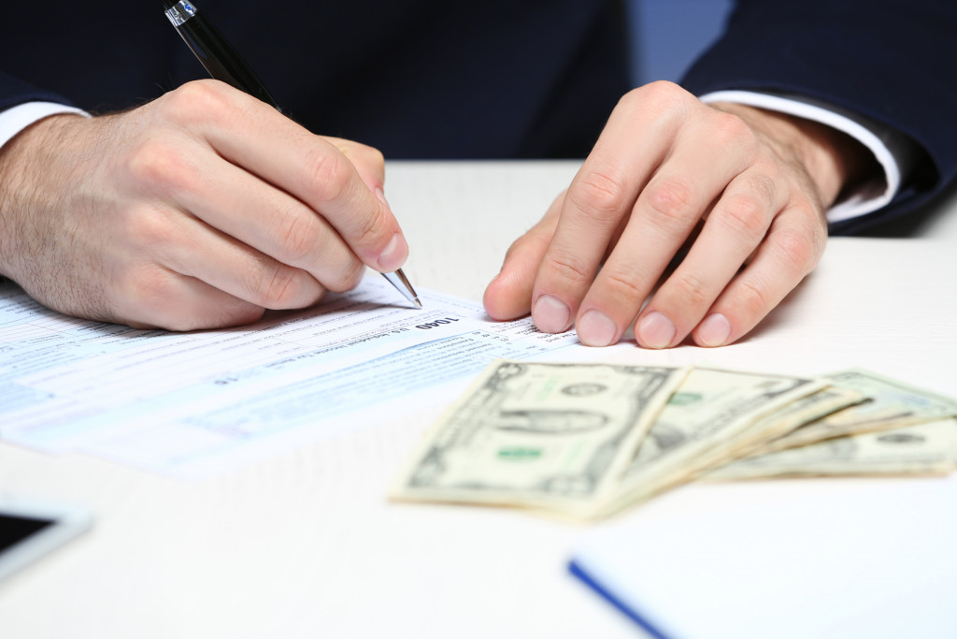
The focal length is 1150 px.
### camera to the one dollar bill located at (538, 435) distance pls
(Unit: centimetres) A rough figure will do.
35

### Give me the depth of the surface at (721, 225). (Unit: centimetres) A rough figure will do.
46

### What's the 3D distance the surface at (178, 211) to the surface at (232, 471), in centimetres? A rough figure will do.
15

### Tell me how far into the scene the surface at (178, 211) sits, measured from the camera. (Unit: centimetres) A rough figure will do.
46

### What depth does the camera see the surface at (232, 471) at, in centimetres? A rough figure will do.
35

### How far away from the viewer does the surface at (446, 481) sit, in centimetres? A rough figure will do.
34

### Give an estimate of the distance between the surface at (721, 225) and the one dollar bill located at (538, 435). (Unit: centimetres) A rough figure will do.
15

